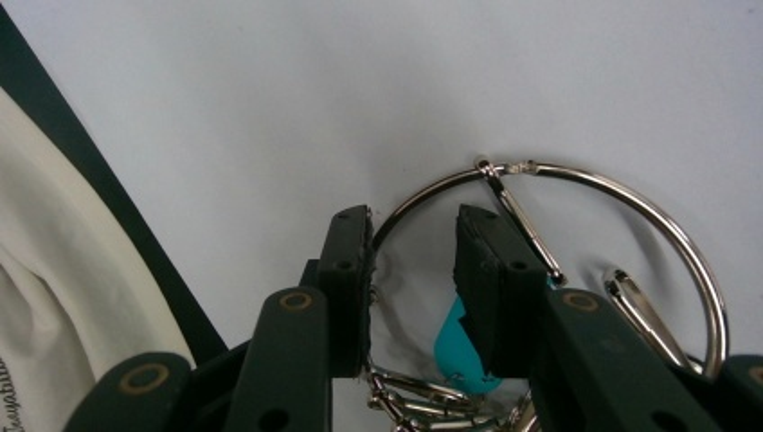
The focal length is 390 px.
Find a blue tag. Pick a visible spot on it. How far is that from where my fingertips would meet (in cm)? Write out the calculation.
Where the fingertips would meet: at (411, 238), depth ~ 11.2 cm
Blue tag: at (456, 355), depth ~ 11.7 cm
Ahead = object depth - fingertip depth = 11.7 - 11.2 = 0.5 cm
Right of the fingertips ~ 1.4 cm
Down from the fingertips ~ 3.5 cm
Straight-line distance = sqrt(ahead**2 + right**2 + down**2) = sqrt(0.5**2 + 1.4**2 + 3.5**2) = 3.8 cm
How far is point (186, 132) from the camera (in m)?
0.13
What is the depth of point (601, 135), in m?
0.10
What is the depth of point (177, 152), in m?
0.13
